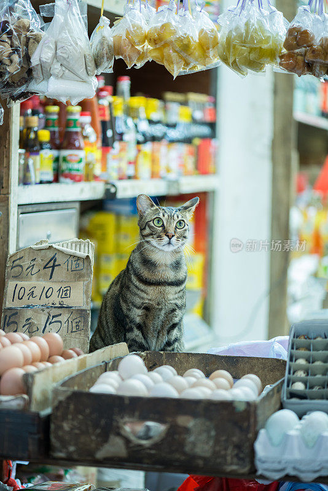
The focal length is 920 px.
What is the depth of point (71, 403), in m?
1.76
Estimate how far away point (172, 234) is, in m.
2.44
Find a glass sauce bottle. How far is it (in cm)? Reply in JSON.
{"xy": [72, 149], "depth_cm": 269.3}
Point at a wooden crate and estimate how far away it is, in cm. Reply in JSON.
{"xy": [168, 418], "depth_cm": 173.3}
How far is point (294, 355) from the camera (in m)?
1.95
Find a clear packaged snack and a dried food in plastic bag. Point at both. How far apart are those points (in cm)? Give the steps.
Clear packaged snack: pixel (130, 35), depth: about 215.5 cm
Dried food in plastic bag: pixel (207, 35), depth: about 216.3 cm
Offset across the image: about 18.0 cm
Depth offset = 216.3 - 215.5 = 0.8 cm
Straight-line distance = sqrt(offset across the image^2 + depth offset^2) = sqrt(18.0^2 + 0.8^2) = 18.0 cm
